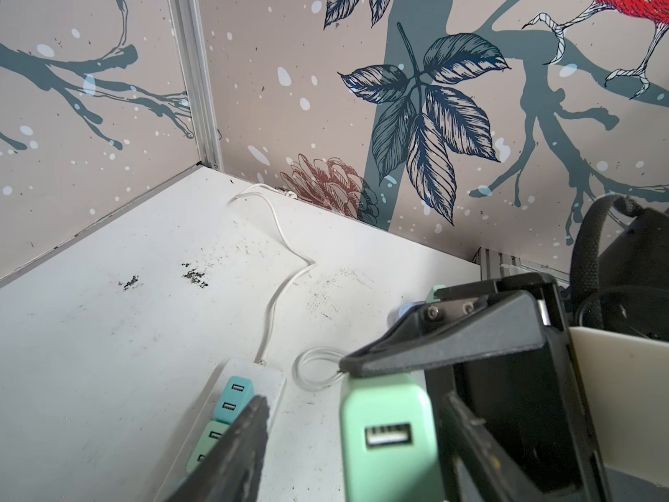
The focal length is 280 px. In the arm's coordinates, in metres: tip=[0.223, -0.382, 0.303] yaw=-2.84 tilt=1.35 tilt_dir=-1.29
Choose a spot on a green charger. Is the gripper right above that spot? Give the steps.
Green charger: at (391, 469)
Spot straight below the gripper: (349, 407)
Gap right in the picture: about 0.010 m
Gap up in the picture: about -0.019 m
Picture right, in the arm's axes = (cos(yaw), sin(yaw)) = (cos(-2.84), sin(-2.84)) = (-0.955, -0.297)
Picture up, in the arm's axes = (-sin(yaw), cos(yaw)) = (0.297, -0.955)
Move = gap right * picture right + gap up * picture up = 0.010 * (-0.955, -0.297) + (-0.019) * (0.297, -0.955) = (-0.015, 0.015) m
Goal = tip + move = (0.223, -0.382) + (-0.015, 0.015) = (0.208, -0.367) m
Distance to move = sqrt((-0.015)^2 + 0.015^2) = 0.021 m
Lined up (within 0.02 m)? 0.021 >= 0.02, so no
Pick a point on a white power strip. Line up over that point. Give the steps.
White power strip: at (266, 379)
Spot straight below the gripper: (349, 407)
Gap right in the picture: about -0.070 m
Gap up in the picture: about 0.131 m
Picture right, in the arm's axes = (cos(yaw), sin(yaw)) = (cos(-2.84), sin(-2.84)) = (-0.955, -0.297)
Picture up, in the arm's axes = (-sin(yaw), cos(yaw)) = (0.297, -0.955)
Move = gap right * picture right + gap up * picture up = -0.070 * (-0.955, -0.297) + 0.131 * (0.297, -0.955) = (0.106, -0.104) m
Goal = tip + move = (0.223, -0.382) + (0.106, -0.104) = (0.329, -0.486) m
Distance to move = sqrt(0.106^2 + (-0.104)^2) = 0.148 m
Already lined up (within 0.02 m)? 0.148 >= 0.02, so no
